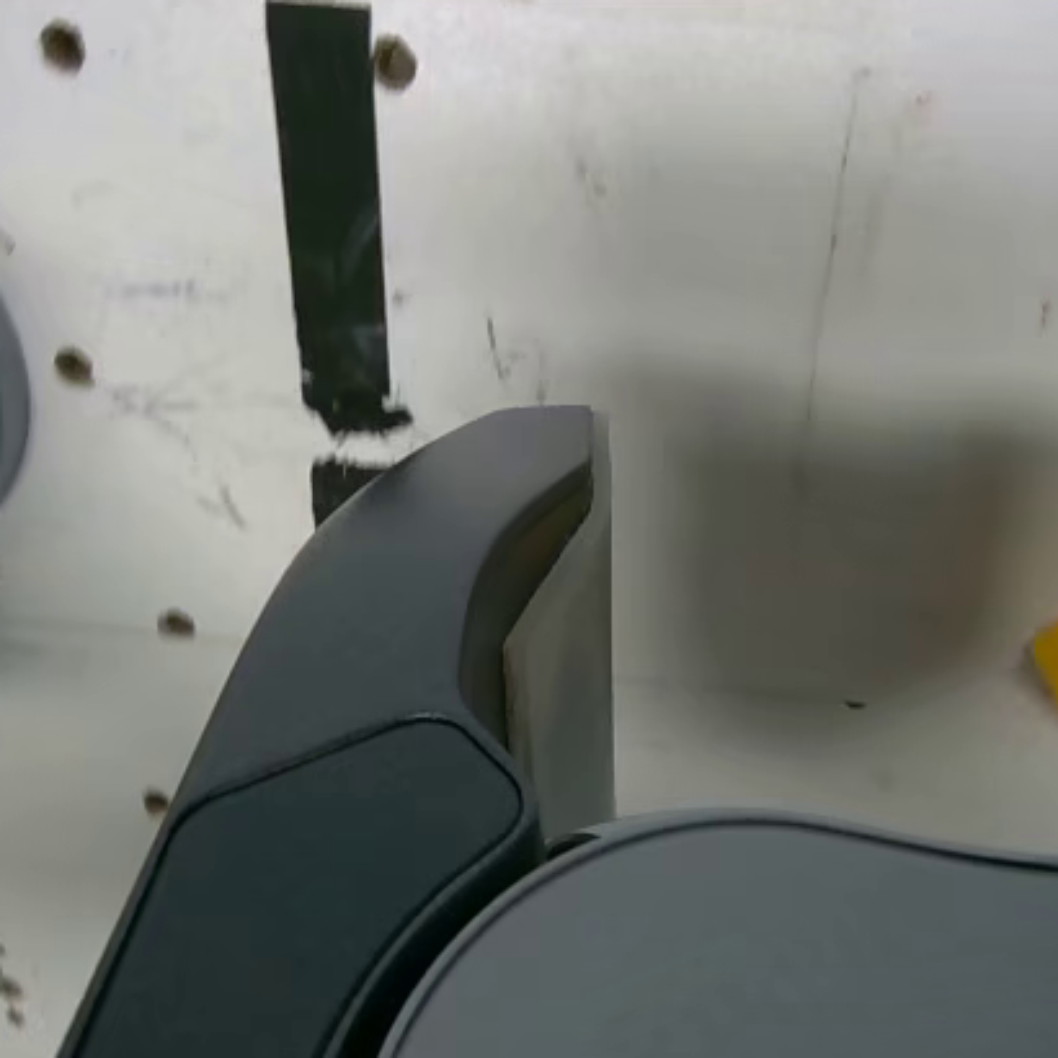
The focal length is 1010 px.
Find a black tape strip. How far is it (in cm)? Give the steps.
Position in the image: (318, 39)
Edges: (315, 4), (359, 432)
Span in pixels = sqrt((359 - 315)**2 + (432 - 4)**2) = 430 px
True span ~ 8.5 cm
Depth = focal length * true span / span in pixels = 1010 * 8.5 / 430 = 20.0 cm
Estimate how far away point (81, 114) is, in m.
0.195
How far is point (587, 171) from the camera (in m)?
0.194
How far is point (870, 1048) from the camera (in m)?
0.051
